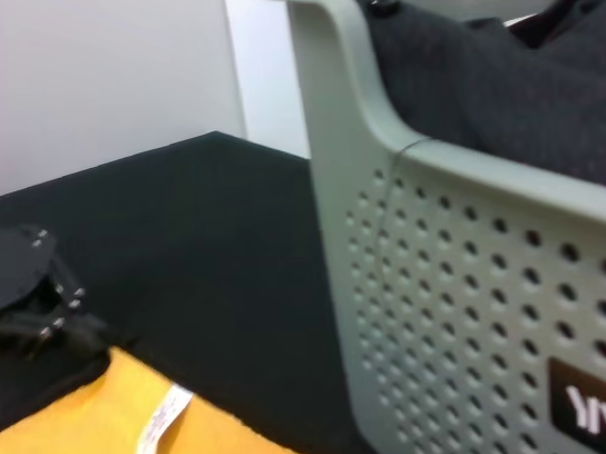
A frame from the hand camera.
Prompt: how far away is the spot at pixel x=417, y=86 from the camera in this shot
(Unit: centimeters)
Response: 17.4 centimeters

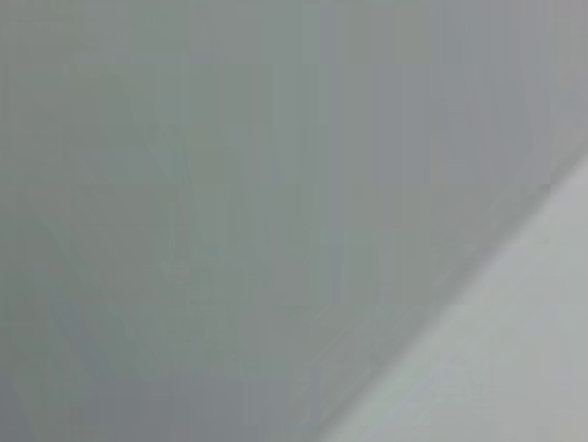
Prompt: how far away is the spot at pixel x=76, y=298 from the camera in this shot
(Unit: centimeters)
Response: 75.3 centimeters

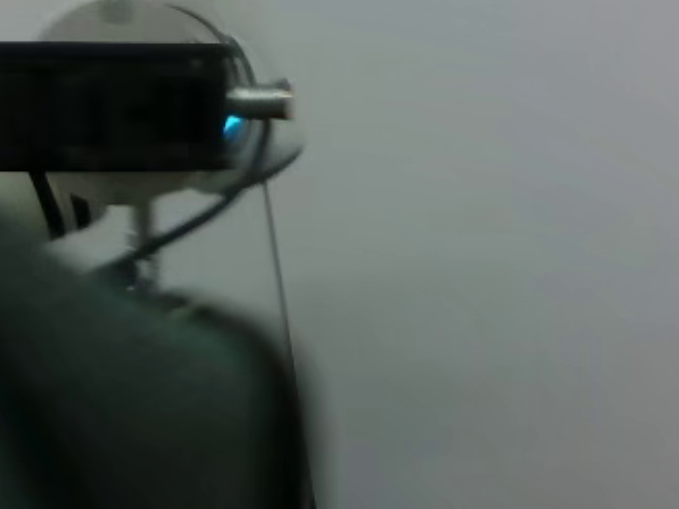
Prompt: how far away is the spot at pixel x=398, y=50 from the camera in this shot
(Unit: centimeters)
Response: 79.5 centimeters

